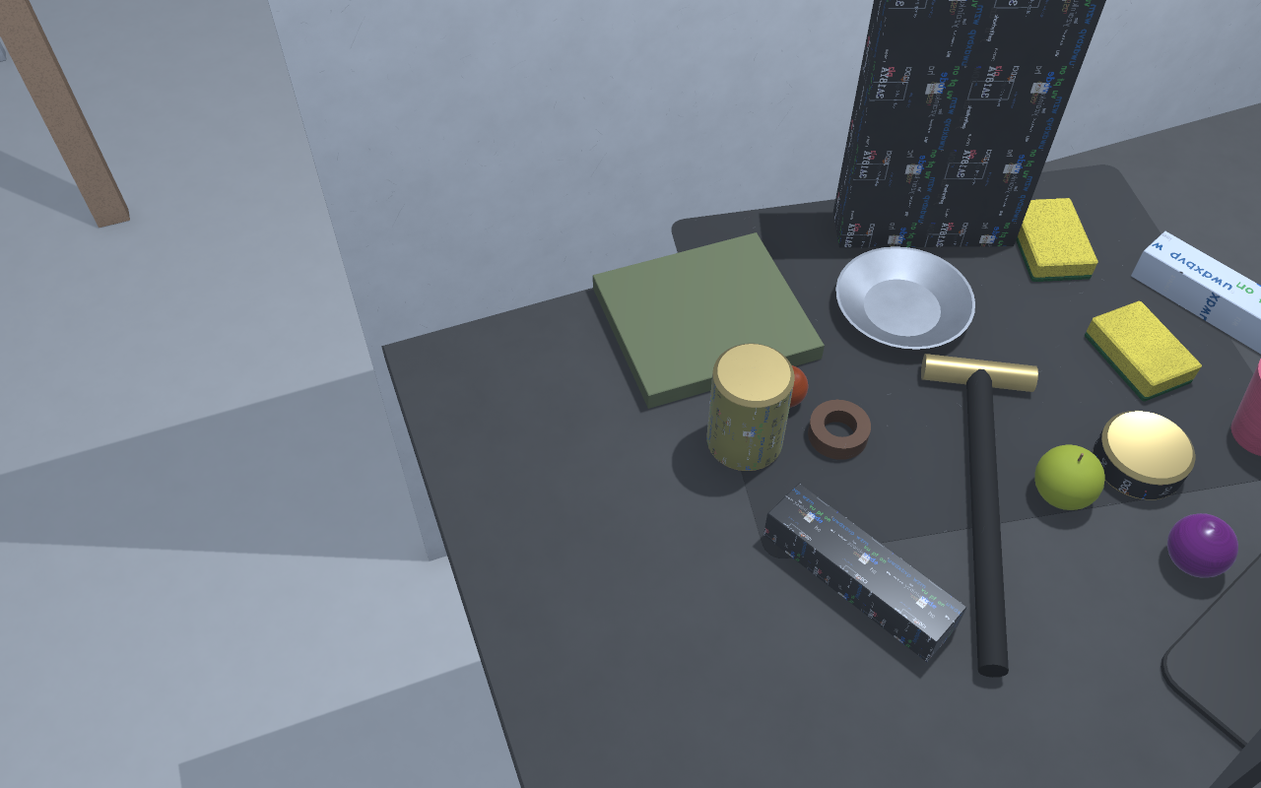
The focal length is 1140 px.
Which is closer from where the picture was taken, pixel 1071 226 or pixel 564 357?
pixel 564 357

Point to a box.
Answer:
(701, 314)

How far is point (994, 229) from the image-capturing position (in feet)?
4.115

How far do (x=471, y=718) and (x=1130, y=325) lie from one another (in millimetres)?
1229

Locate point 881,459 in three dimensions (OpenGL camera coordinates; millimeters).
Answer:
(243, -64, -1102)

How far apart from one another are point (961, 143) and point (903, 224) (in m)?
0.119

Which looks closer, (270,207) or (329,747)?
(329,747)

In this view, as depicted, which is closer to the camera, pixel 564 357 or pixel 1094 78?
pixel 564 357

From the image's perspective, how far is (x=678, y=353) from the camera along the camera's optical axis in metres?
1.154

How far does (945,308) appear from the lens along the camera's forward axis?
121.2cm

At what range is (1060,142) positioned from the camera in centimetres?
180.6

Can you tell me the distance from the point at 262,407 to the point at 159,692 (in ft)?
1.986

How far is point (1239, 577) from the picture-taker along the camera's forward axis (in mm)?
1014

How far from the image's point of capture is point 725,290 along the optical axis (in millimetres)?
1206

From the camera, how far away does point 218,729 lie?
1884mm

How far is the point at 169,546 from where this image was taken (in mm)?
2095

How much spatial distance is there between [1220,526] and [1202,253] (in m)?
0.359

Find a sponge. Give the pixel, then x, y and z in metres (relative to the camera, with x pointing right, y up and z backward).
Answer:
(1055, 242), at (0.464, 0.165, -1.242)

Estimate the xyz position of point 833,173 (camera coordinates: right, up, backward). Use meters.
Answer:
(0.298, 0.323, -1.667)
